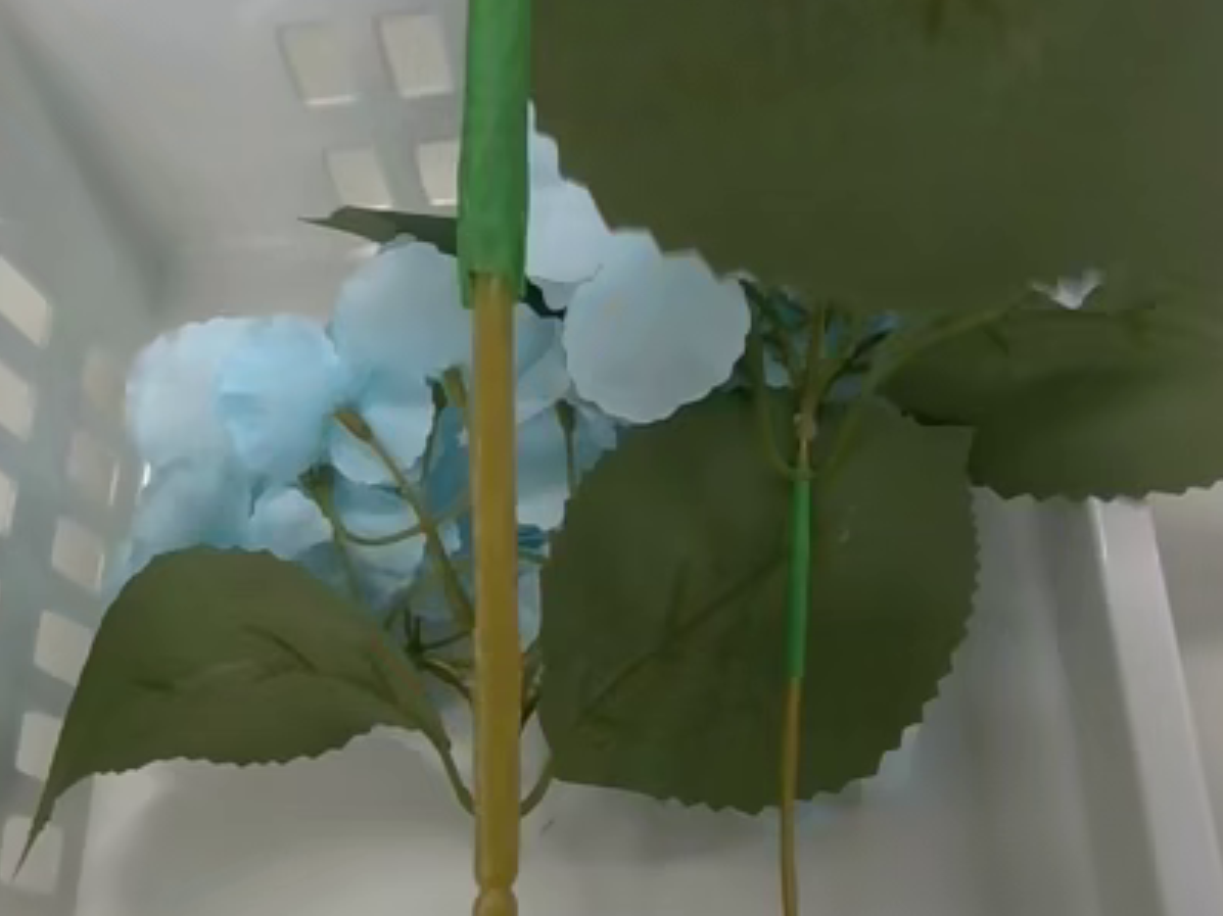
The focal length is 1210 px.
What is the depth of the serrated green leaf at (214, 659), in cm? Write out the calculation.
Physical span ~ 4.5 cm
Edges: (192, 549), (236, 765)
Apparent span = sqrt((236 - 192)**2 + (765 - 549)**2) = 220 px
Distance = focal length * physical span / apparent span = 1210 * 4.5 / 220 = 24.8 cm
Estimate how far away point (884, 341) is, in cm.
25.7
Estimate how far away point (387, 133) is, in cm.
31.6
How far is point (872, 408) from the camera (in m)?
0.26
